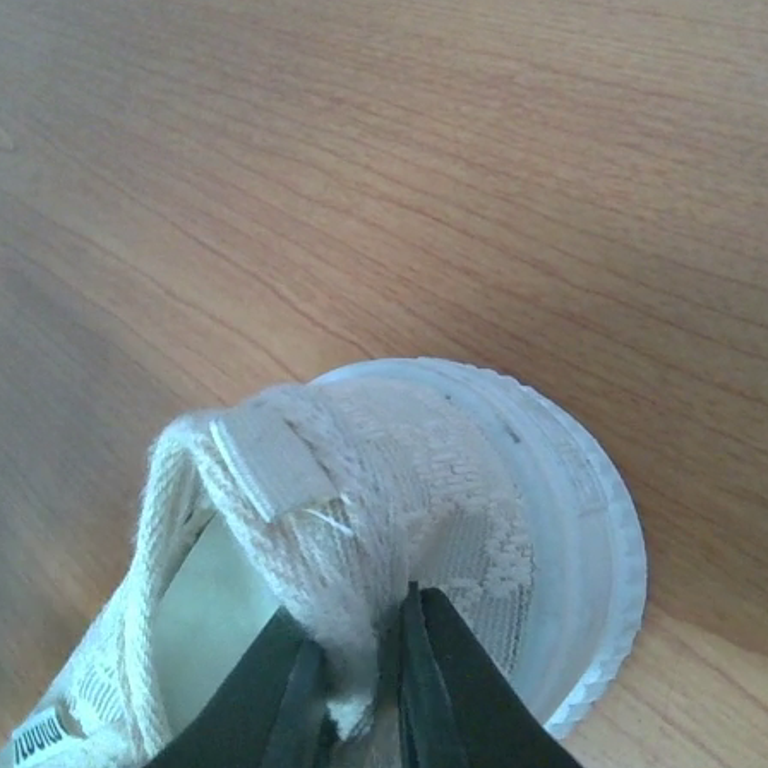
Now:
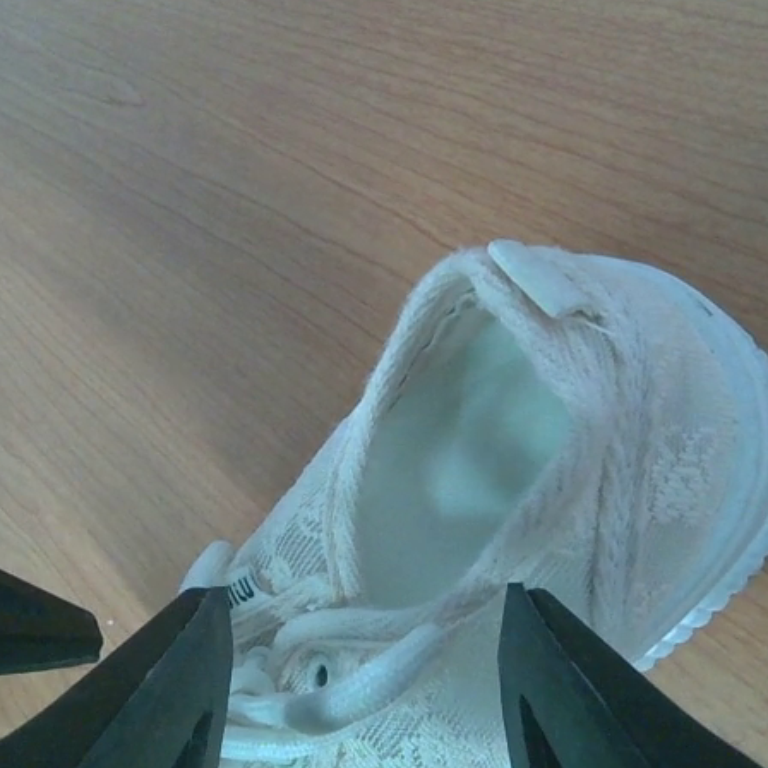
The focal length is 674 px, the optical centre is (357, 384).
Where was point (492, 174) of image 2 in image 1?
[349, 236]
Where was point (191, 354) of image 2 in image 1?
[59, 423]
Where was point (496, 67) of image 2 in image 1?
[352, 120]
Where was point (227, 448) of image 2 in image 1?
[93, 527]
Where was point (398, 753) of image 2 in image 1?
out of view
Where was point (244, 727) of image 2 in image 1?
out of view
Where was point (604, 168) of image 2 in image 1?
[456, 233]
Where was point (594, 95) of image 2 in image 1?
[447, 152]
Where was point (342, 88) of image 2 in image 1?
[205, 138]
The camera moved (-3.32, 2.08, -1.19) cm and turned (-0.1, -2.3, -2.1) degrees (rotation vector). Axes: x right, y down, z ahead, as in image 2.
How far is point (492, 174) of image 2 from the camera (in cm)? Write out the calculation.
Match in image 1: (349, 236)
Lens distortion: small
Corrected for the turn = (349, 236) rotated by (0.1, 2.3, 2.1) degrees = (382, 235)
Shift in x = 382 - 492 = -110 px
Pixels from centre = 382 - 357 = 25 px
Depth = (focal length * move right - pixels from centre * move ahead) / shift = (674 * (-3.32) - 25 * (-1.19)) / (-110) = (-2237.68 - (-29.75)) / (-110) = -2207.93 / (-110) = 20.1 cm
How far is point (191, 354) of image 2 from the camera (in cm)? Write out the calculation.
Match in image 1: (59, 423)
Lens distortion: small
Corrected for the turn = (59, 423) rotated by (0.1, 2.3, 2.1) degrees = (90, 411)
Shift in x = 90 - 191 = -101 px
Pixels from centre = 90 - 357 = -267 px
Depth = (focal length * move right - pixels from centre * move ahead) / shift = (674 * (-3.32) - (-267) * (-1.19)) / (-101) = (-2237.68 - 317.73) / (-101) = -2555.41 / (-101) = 25.3 cm
